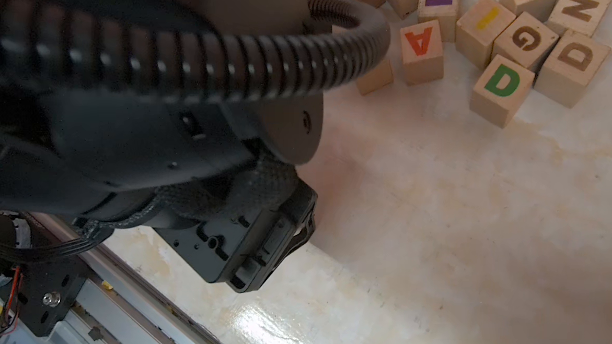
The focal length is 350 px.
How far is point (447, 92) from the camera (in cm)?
27.7
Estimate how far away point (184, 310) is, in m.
0.295
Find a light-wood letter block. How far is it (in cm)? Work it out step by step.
Location: (577, 56)
Opposite edges: (550, 54), (591, 80)
Size in the image = sqrt((591 - 550)^2 + (80 - 54)^2) = 49 px
Real size ≈ 3.0 cm
Depth = focal length * real size / size in the image = 350 * 3.0 / 49 = 21.4 cm
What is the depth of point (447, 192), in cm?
26.1
